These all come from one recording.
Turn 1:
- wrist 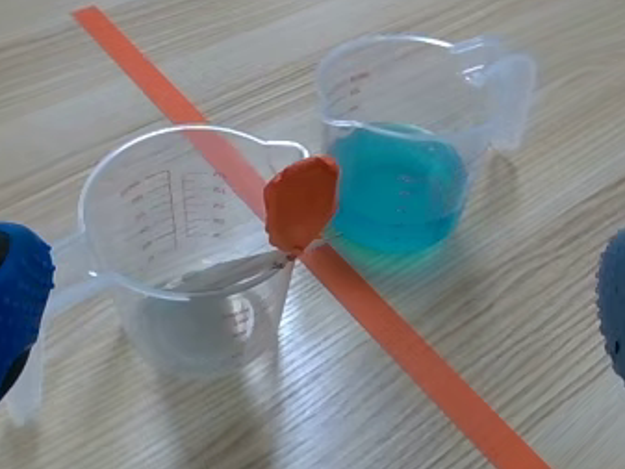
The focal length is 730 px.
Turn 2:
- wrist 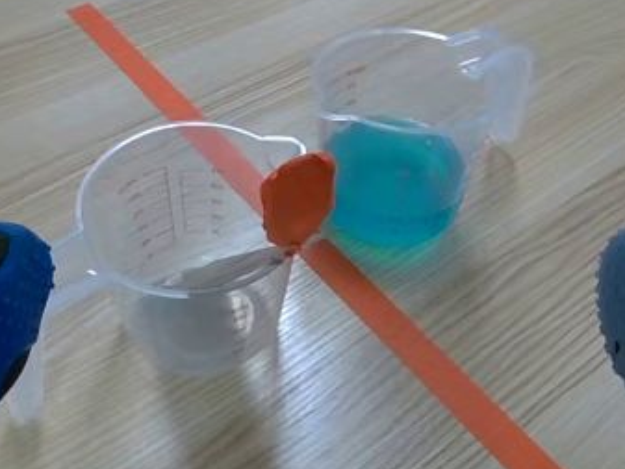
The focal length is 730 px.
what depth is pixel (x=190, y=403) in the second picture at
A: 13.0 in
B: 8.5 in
A
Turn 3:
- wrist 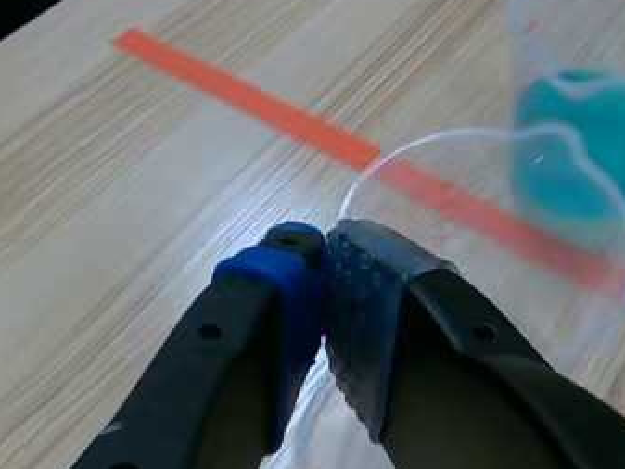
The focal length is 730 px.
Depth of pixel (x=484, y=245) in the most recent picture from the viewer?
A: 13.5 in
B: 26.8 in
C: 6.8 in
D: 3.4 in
A
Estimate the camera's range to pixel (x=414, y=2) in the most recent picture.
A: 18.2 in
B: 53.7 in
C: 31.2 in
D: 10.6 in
A
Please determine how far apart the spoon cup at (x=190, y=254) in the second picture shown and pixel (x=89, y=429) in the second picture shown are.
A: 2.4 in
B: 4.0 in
B
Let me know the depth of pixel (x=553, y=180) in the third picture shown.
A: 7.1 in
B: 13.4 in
B
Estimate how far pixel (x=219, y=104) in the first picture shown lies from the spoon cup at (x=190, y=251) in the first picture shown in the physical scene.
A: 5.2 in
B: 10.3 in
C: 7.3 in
A
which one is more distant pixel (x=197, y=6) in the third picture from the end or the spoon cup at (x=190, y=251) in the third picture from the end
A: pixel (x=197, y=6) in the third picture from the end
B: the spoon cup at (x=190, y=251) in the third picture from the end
A
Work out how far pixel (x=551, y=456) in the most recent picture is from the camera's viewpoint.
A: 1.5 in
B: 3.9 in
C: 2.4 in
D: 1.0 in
C
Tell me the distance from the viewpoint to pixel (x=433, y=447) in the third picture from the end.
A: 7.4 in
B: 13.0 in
B
